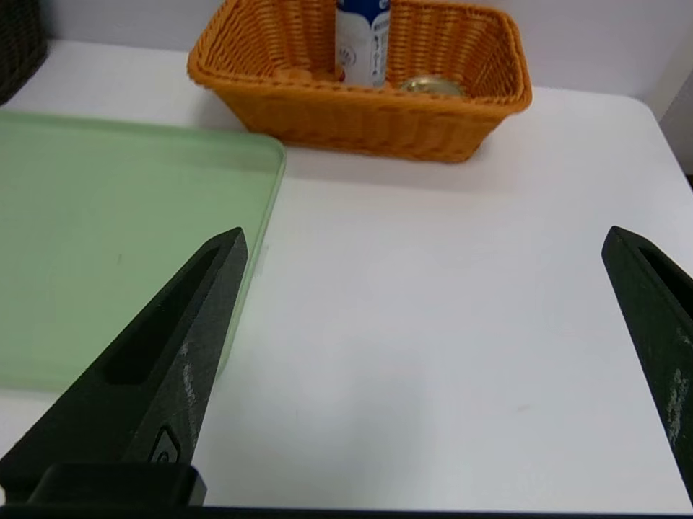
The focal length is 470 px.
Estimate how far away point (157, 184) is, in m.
0.41
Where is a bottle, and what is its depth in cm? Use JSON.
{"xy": [361, 29], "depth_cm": 40.9}
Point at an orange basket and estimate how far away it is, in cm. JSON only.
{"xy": [261, 56], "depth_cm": 50.4}
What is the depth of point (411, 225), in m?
0.41
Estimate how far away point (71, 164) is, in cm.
42.3
